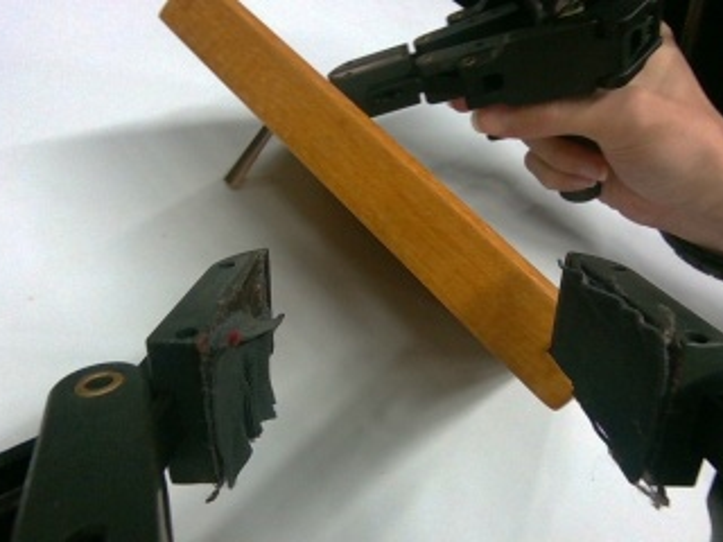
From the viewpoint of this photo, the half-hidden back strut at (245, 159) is 22.5 centimeters away.
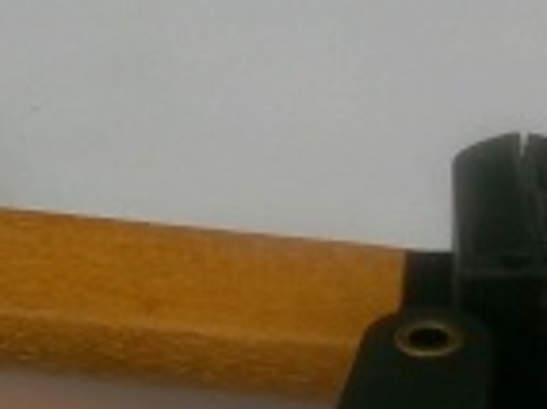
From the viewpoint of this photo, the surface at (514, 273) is 7.5 centimeters away.
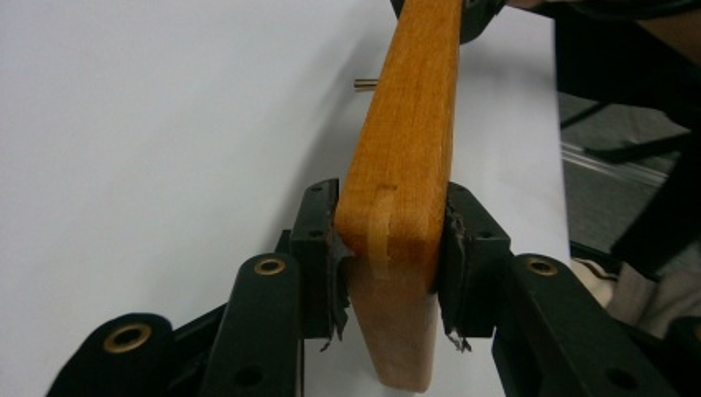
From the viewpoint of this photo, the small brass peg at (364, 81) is 29.5 centimeters away.
